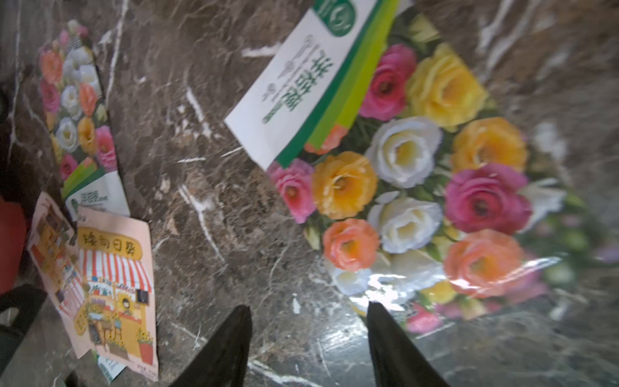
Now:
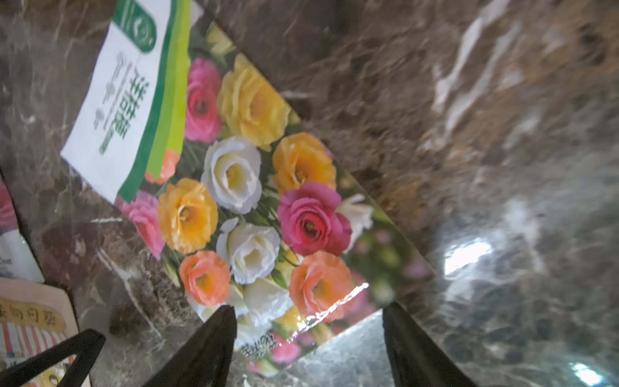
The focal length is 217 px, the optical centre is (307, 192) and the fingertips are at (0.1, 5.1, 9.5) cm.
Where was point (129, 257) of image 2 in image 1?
[206, 191]
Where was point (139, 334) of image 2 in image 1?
[205, 260]
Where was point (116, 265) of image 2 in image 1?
[194, 199]
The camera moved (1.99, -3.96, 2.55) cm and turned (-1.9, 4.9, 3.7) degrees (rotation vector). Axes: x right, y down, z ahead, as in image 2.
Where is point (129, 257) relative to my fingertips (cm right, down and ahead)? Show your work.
In image 1: (206, 191)
Lens distortion: small
Without the rotation = (206, 191) rotated by (1.9, -4.9, -3.7) degrees = (182, 191)
Shift in y = 191 - 257 = -66 px
Pixels from centre = 191 - 192 = -1 px
Depth = (focal length * move down - pixels from centre * move ahead) / shift = (217 * (-3.96) - (-1) * 2.55) / (-66) = (-859.32 - (-2.55)) / (-66) = -856.77 / (-66) = 13.0 cm
Right of the camera ≈ -10.7 cm
Down from the camera ≈ 3.7 cm
From the fingertips = (right, down, depth) - fingertips = (-10.7, 3.7, 13.0) - (0.1, 5.1, 9.5) = (-10.8, -1.4, 3.5) cm
If I closed now, would that point be between the fingertips? no
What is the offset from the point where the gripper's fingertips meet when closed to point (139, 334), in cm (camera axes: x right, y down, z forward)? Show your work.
In image 1: (205, 260)
Lens distortion: small
Without the rotation = (205, 260) rotated by (1.9, -4.9, -3.7) degrees = (187, 262)
Shift in y = 262 - 334 = -72 px
Pixels from centre = 262 - 192 = 70 px
Depth = (focal length * move down - pixels from centre * move ahead) / shift = (217 * (-3.96) - 70 * 2.55) / (-72) = (-859.32 - 178.5) / (-72) = -1037.82 / (-72) = 14.4 cm
Right of the camera ≈ -11.2 cm
Down from the camera ≈ 8.9 cm
From the fingertips = (right, down, depth) - fingertips = (-11.2, 8.9, 14.4) - (0.1, 5.1, 9.5) = (-11.3, 3.8, 4.9) cm
If I closed now, would that point be between the fingertips? no
